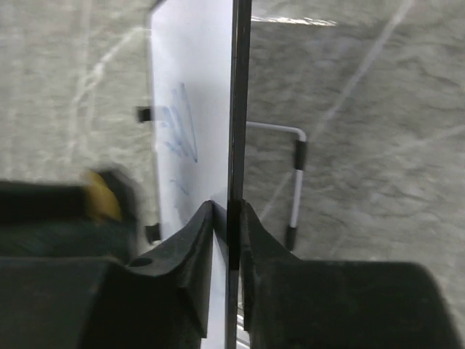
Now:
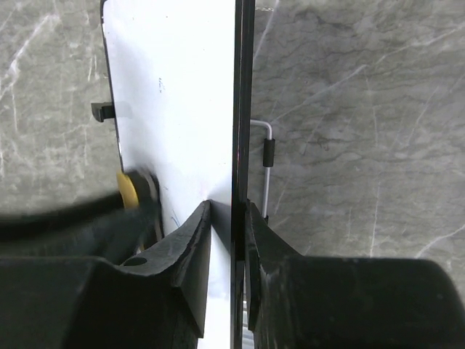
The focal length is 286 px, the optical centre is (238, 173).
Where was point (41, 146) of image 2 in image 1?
[108, 145]
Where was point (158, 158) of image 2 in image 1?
hidden
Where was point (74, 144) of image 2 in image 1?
[139, 149]
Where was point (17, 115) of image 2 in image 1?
[93, 112]
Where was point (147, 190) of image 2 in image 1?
hidden
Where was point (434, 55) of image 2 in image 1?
out of view
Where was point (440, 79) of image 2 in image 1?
out of view
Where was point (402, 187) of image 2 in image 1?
out of view
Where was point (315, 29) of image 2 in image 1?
[415, 80]
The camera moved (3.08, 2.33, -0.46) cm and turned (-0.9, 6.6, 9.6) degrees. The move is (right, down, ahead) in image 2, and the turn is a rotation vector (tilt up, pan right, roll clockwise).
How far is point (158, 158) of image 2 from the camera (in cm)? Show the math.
Match in image 1: hidden, so can't triangulate
Depth: about 21.0 cm
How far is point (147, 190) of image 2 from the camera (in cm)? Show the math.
Match in image 1: hidden, so can't triangulate
Depth: about 21.1 cm
